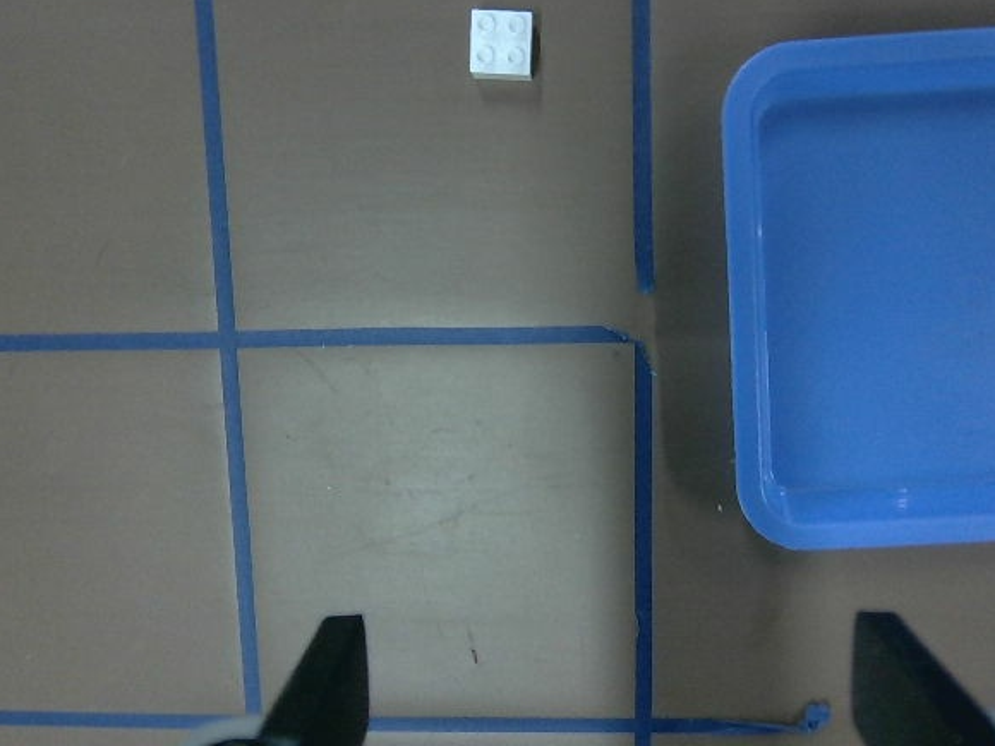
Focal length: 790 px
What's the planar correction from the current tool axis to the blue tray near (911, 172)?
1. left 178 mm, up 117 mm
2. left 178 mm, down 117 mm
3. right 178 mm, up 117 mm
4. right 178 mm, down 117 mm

3. right 178 mm, up 117 mm

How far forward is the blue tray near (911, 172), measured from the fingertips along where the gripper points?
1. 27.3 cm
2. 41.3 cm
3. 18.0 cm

1. 27.3 cm

